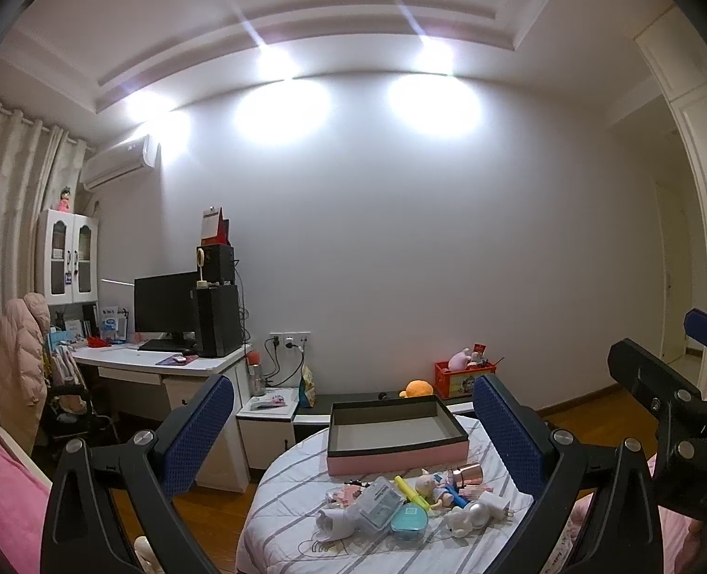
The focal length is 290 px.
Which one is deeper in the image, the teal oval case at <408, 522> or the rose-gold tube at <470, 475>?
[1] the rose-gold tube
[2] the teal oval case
1
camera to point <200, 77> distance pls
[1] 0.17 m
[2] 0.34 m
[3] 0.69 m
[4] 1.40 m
4
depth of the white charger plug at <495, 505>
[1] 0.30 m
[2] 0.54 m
1
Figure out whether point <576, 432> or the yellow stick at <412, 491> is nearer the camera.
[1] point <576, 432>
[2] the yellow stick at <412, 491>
2
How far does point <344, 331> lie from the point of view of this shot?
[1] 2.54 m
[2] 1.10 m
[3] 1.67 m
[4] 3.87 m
3
